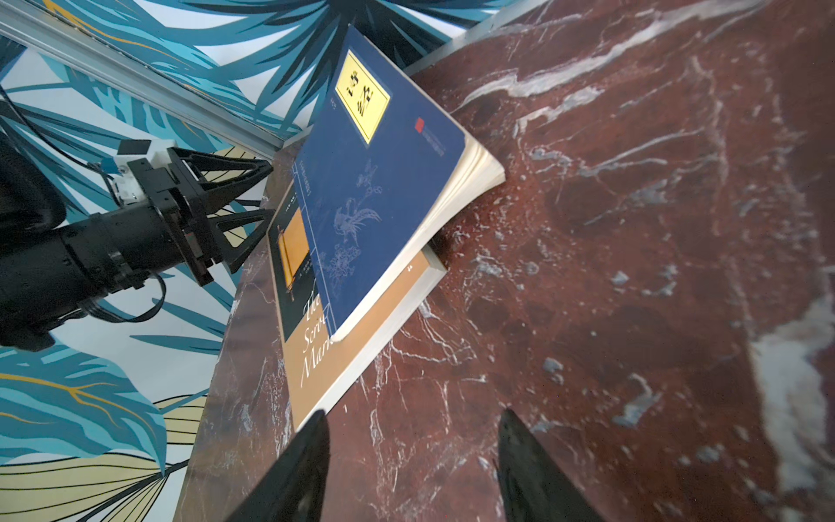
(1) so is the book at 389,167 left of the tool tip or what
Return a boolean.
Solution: True
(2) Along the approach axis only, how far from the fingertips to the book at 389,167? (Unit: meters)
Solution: The remaining forward travel before the fingers are even with the book at 389,167 is 0.107 meters.
